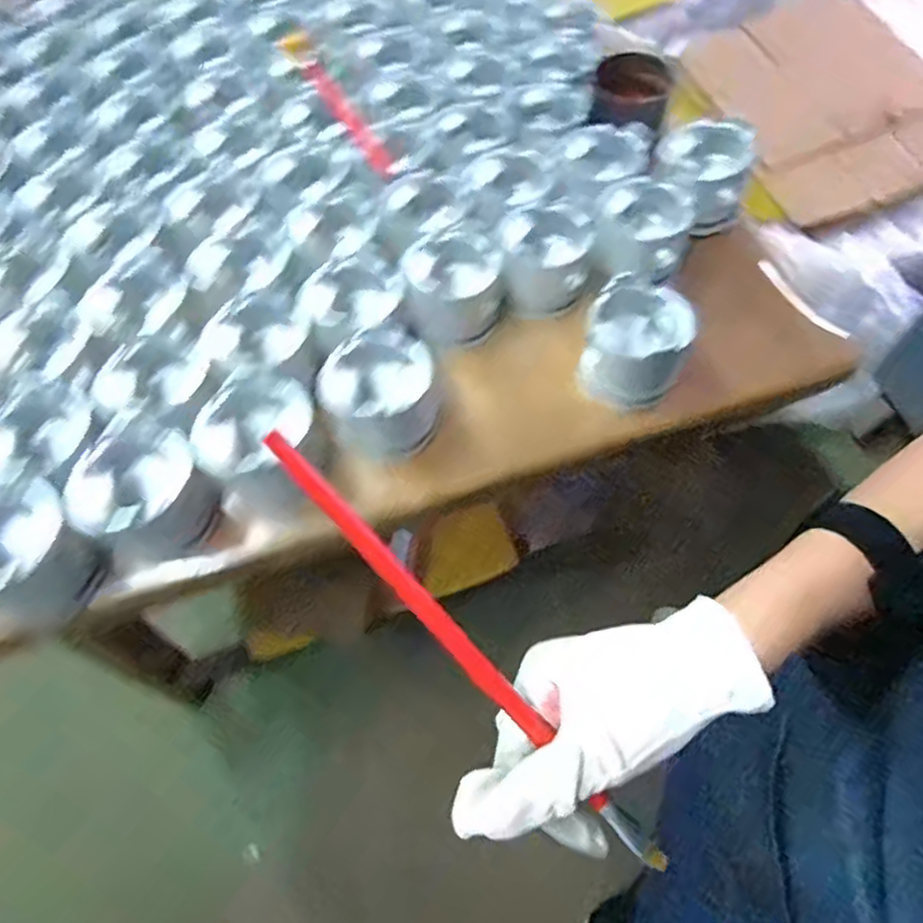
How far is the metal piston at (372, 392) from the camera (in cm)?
58.7
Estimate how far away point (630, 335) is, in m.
0.568
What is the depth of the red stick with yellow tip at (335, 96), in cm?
74.8
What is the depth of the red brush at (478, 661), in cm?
26.0
